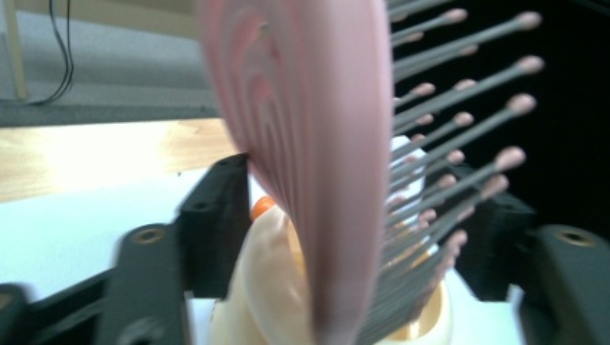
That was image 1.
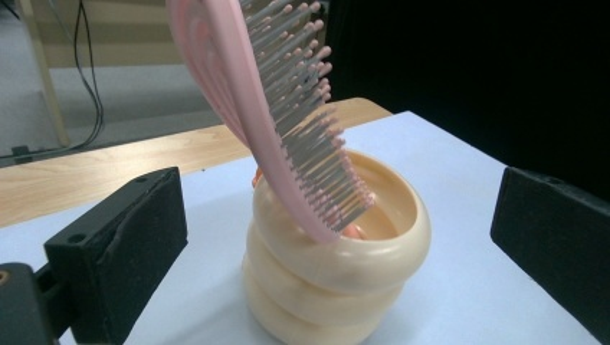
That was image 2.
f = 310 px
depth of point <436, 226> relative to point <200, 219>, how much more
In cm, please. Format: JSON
{"estimate_cm": 5.6}

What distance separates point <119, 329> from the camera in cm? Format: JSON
{"estimate_cm": 6.4}

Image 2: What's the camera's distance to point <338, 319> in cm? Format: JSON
{"estimate_cm": 17.2}

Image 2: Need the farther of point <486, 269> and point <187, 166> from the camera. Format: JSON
{"estimate": "point <187, 166>"}

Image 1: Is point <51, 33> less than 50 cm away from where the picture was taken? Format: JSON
{"estimate": false}

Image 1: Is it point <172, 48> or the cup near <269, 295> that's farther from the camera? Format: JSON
{"estimate": "point <172, 48>"}

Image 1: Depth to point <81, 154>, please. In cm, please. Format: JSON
{"estimate_cm": 26.5}

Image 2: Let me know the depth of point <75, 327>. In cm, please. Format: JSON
{"estimate_cm": 6.0}

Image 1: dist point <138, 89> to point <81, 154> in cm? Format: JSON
{"estimate_cm": 145.0}

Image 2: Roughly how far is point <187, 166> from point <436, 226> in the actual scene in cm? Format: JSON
{"estimate_cm": 27.2}

